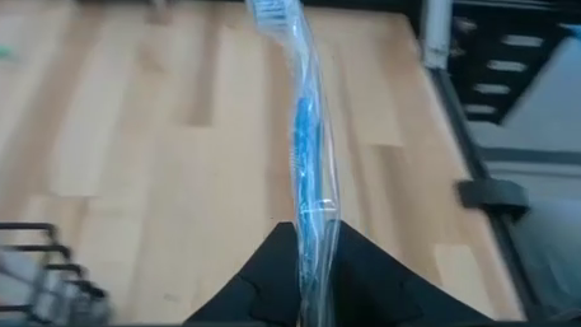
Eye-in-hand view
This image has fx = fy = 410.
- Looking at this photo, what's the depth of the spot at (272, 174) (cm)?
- ~34.9 cm
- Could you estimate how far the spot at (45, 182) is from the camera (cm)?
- ~31.9 cm
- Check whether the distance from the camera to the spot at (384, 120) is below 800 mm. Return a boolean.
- True
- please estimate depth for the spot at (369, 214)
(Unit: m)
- ~0.334 m
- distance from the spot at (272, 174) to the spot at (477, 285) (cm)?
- ~17.8 cm
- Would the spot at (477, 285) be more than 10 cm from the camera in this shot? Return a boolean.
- True
